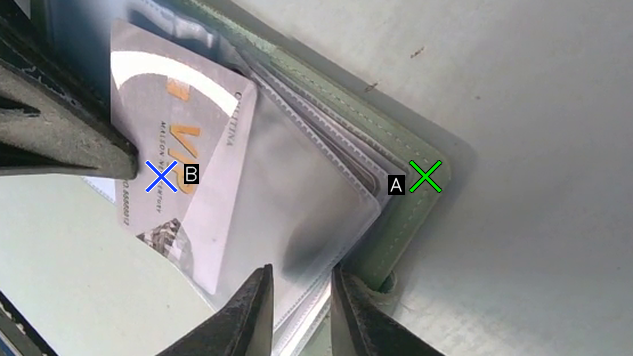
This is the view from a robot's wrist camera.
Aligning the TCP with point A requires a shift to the right.
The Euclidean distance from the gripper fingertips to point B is 62mm.
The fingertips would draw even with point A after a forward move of 6mm.
